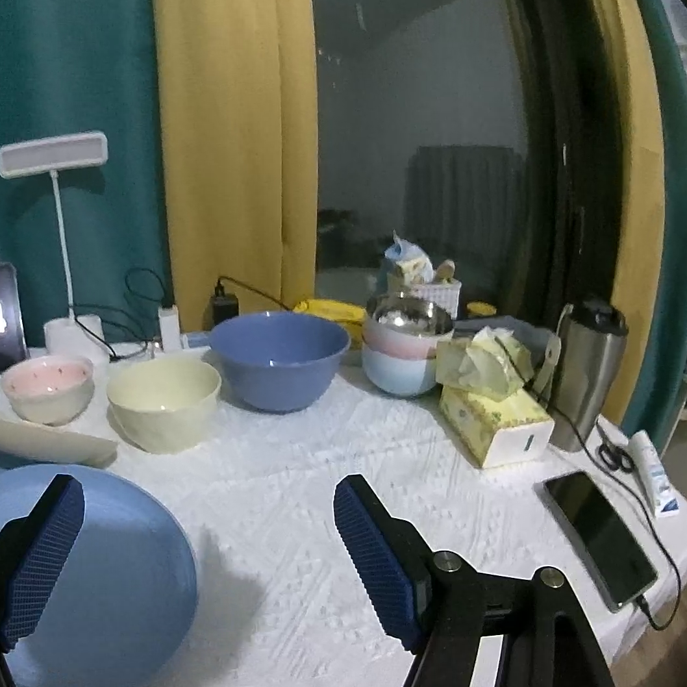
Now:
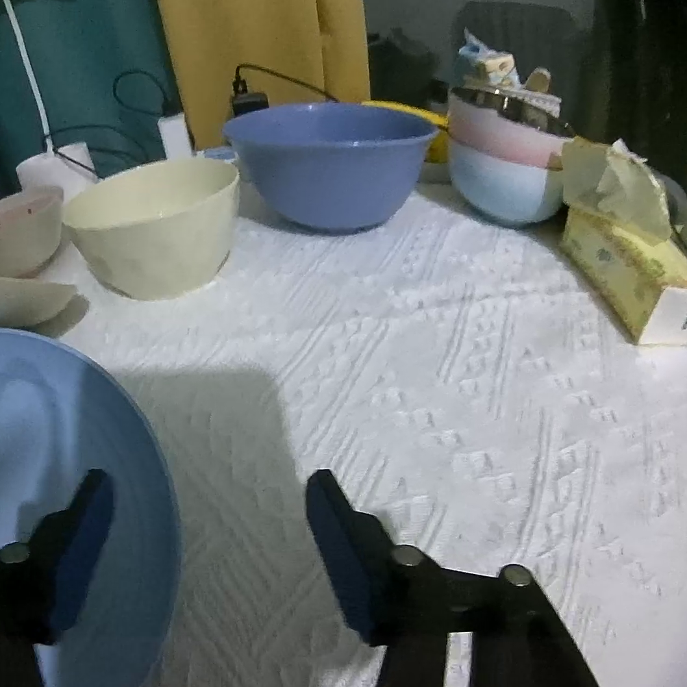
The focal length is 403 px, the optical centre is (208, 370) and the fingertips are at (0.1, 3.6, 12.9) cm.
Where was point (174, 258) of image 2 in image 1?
[182, 431]
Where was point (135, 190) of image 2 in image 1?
[156, 382]
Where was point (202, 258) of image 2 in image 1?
[196, 431]
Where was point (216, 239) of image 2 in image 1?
[204, 419]
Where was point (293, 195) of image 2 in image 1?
[253, 392]
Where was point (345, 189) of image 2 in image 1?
[287, 390]
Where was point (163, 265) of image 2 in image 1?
[174, 436]
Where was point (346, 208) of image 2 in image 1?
[287, 399]
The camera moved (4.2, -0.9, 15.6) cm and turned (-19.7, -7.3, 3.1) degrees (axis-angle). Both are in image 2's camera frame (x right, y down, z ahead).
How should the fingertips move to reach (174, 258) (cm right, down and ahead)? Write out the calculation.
Match in image 1: (182, 431)
Lens distortion: small
Corrected for the turn = (182, 431) rotated by (19.7, 7.3, -3.1) degrees = (233, 291)
Parallax in x = 233 - 174 = 59 px
Pixels from centre = 233 - 208 = 25 px
Depth = (focal length × move right - pixels from centre × move ahead) / parallax = (403 × 4.2 - 25 × 15.6) / 59 = (1692.6 - 390) / 59 = 1302.6 / 59 = 22.1 cm
Right of the camera ≈ -1.9 cm
Down from the camera ≈ -6.3 cm
From the fingertips = (right, down, depth) - fingertips = (-1.9, -6.3, 22.1) - (0.1, 3.6, 12.9) = (-2.0, -9.9, 9.2) cm
Would the fingertips close on that exact spot? no
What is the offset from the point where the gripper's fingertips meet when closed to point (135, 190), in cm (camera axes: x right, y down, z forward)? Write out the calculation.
Match in image 1: (156, 382)
Lens distortion: too large to triangulate
Depth by eye ≈ 28.3 cm
Right of the camera ≈ -5.6 cm
Down from the camera ≈ -13.8 cm
From the fingertips = (right, down, depth) - fingertips = (-5.6, -13.8, 28.3) - (0.1, 3.6, 12.9) = (-5.7, -17.4, 15.4) cm
Would the fingertips close on that exact spot? no
